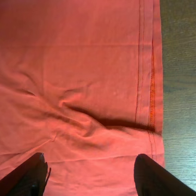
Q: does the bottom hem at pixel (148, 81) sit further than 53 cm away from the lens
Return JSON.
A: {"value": false}
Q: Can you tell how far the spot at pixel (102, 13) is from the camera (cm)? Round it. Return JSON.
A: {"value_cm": 27}
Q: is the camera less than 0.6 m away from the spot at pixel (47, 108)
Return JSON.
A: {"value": true}
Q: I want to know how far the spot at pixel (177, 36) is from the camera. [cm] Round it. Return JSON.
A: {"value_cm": 26}
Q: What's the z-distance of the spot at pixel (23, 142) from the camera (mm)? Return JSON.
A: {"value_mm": 317}
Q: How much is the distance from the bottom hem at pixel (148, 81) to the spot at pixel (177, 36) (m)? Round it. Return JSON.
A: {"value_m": 0.08}
